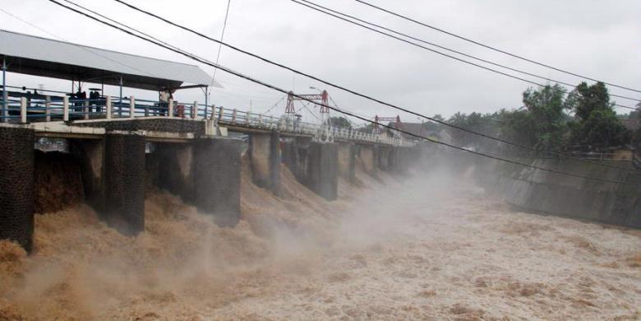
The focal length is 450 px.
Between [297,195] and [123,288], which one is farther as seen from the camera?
[297,195]

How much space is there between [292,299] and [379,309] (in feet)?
9.39

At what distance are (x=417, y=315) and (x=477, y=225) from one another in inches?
734

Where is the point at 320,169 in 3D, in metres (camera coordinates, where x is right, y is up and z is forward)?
(-0.03, -0.63, 32.53)

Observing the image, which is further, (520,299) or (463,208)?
(463,208)

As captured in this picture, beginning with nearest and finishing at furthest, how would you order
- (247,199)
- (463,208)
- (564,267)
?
(564,267) → (247,199) → (463,208)

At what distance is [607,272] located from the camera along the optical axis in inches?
741

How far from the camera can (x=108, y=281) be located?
1384 centimetres

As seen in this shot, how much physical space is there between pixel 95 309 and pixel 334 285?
25.5ft

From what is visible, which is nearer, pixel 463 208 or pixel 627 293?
pixel 627 293

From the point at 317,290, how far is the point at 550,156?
3370cm

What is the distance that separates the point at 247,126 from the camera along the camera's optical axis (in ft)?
88.7

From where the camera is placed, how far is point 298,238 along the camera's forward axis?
22.4 m

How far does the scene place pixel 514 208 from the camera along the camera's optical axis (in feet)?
125

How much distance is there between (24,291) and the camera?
39.2 feet

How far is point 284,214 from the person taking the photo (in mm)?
23859

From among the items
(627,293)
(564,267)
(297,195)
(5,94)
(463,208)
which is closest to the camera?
(5,94)

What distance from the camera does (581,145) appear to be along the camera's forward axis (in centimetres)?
4300

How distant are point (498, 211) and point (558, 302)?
2314 centimetres

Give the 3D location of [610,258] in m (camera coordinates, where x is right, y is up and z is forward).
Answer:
(13.98, -4.70, 21.61)

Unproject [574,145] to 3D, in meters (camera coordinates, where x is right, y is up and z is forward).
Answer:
(25.02, 1.50, 44.19)

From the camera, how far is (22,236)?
12.8m

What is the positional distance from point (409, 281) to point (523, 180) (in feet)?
92.5
